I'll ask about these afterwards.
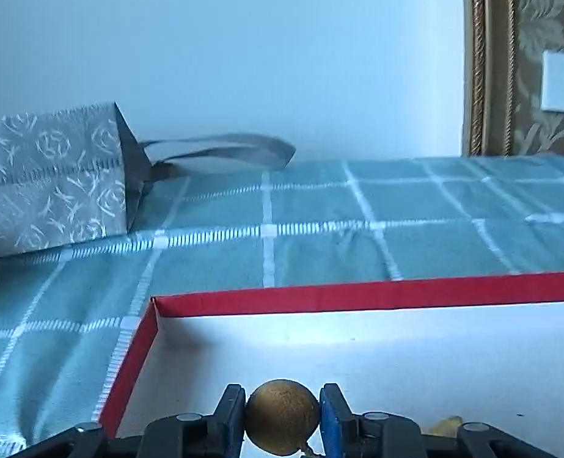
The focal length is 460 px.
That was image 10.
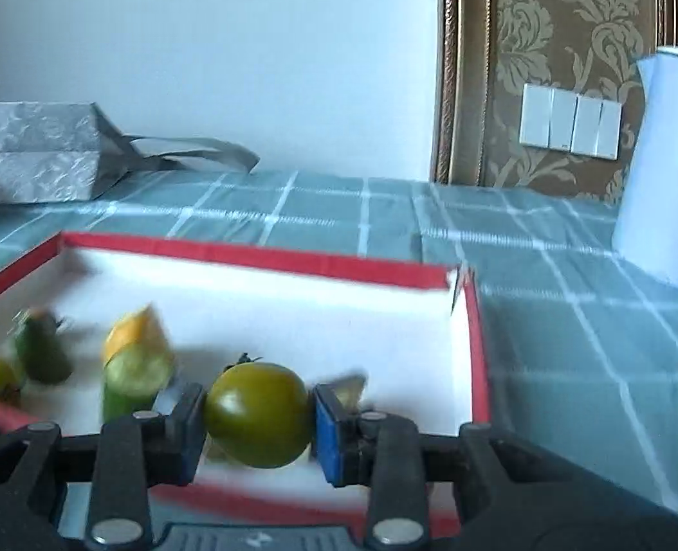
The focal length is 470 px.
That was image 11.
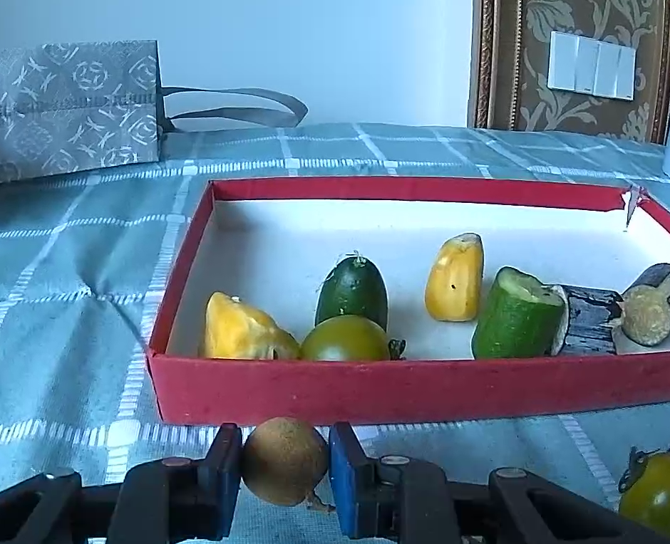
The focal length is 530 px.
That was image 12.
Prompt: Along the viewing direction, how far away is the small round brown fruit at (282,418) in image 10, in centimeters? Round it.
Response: The camera sees the small round brown fruit at (282,418) in image 10 at a depth of 13 cm.

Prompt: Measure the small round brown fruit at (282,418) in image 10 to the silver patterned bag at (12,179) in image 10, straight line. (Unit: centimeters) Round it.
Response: The distance of the small round brown fruit at (282,418) in image 10 from the silver patterned bag at (12,179) in image 10 is about 36 cm.

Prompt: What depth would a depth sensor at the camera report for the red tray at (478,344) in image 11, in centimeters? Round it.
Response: The red tray at (478,344) in image 11 has a depth from the camera of 24 cm.

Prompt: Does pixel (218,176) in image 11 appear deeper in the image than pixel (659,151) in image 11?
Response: yes

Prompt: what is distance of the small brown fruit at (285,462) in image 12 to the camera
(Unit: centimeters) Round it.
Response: Along the camera's viewing axis, the small brown fruit at (285,462) in image 12 is 13 cm out.

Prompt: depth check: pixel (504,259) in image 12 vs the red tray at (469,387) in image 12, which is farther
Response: Measured from the camera, the farther of pixel (504,259) in image 12 and the red tray at (469,387) in image 12 is pixel (504,259) in image 12.

